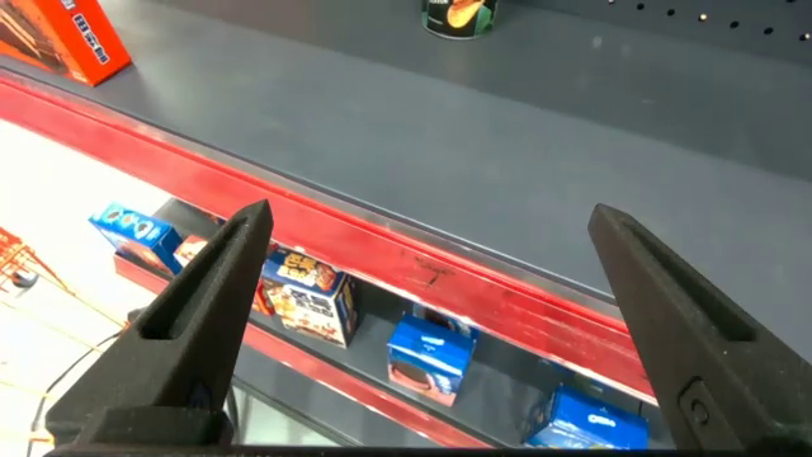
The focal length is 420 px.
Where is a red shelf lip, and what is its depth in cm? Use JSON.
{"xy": [539, 321], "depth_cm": 23.0}
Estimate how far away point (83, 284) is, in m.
1.33
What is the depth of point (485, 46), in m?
0.36
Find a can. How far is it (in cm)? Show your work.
Position in the image: (458, 19)
Edges: (423, 19), (492, 19)
Apparent span = 492 − 423 = 69 px
True span ≈ 6.1 cm
Depth = focal length × true span / apparent span = 420 × 6.1 / 69 = 37.1 cm
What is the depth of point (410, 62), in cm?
34.5
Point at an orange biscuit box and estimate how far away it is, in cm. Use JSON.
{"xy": [57, 33], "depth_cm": 28.9}
